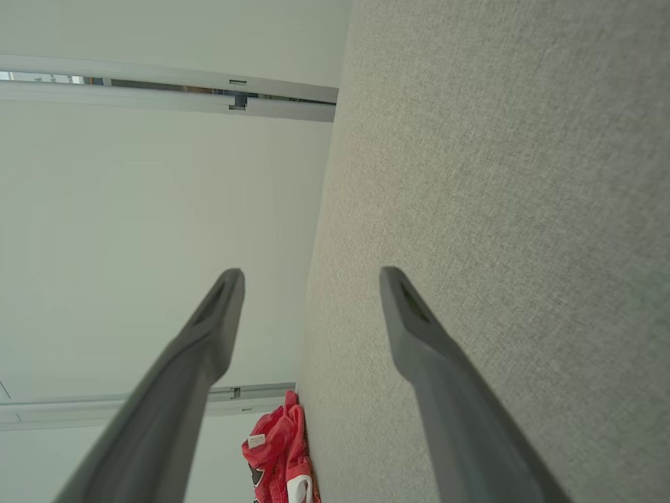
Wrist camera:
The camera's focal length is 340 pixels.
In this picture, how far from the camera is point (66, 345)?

roughly 96.8cm

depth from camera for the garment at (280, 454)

roughly 54.4cm

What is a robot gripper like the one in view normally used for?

Grasping and holding objects

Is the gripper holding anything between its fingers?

No, there is nothing held between the gripper's fingers.

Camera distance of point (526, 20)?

roughly 15.0cm

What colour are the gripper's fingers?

Dark grey

